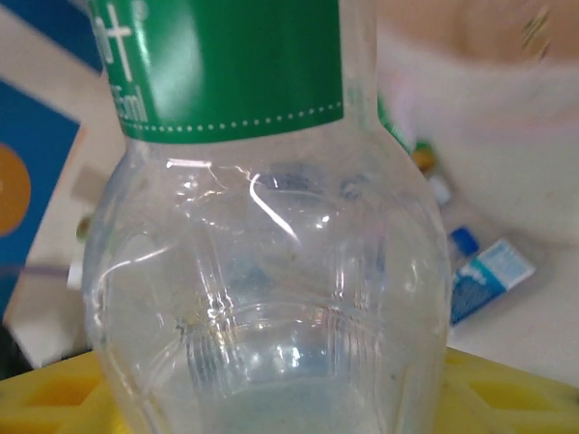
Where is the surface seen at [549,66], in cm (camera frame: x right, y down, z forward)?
(10.2, -5.9, 15.0)

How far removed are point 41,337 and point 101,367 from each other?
2.561 ft

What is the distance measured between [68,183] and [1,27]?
0.276m

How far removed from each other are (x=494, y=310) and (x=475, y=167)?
0.196 metres

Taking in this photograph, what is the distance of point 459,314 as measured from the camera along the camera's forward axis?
355 millimetres

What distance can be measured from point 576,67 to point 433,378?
0.454 ft

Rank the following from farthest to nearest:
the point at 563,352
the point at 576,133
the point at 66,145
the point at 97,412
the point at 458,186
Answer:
the point at 66,145, the point at 458,186, the point at 563,352, the point at 576,133, the point at 97,412

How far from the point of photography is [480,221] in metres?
0.423

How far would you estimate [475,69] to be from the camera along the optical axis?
0.542ft

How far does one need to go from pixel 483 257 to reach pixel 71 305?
29.09 inches

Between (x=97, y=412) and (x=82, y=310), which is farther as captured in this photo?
(x=82, y=310)

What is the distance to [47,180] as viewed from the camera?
2.271 feet

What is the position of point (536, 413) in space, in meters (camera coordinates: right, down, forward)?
(0.040, 0.032, 0.061)

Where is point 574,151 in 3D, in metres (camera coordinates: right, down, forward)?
(0.148, -0.034, 0.198)

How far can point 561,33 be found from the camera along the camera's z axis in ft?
1.247

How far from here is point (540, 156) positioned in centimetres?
21.3

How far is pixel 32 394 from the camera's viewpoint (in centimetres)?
6.3

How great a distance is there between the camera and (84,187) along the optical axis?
0.752m

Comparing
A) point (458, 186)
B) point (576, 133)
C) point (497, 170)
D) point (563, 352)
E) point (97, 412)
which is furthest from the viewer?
point (458, 186)

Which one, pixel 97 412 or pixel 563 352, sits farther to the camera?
pixel 563 352

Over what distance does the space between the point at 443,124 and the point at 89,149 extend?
2.399 feet

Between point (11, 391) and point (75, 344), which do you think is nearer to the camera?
point (11, 391)

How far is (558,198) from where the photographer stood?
26.4 cm
